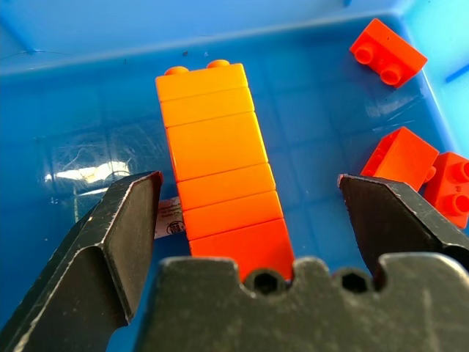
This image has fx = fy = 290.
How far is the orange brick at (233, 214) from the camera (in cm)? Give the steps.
Real size ≈ 3.1 cm
Edge pixels: (185, 226), (279, 203)
Size in the image = √((279 - 185)² + (226 - 203)²) = 97 px
Depth = focal length · real size / size in the image = 290 · 3.1 / 97 = 9.3 cm
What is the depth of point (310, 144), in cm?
13.6
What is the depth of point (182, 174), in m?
0.093
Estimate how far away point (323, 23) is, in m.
0.149
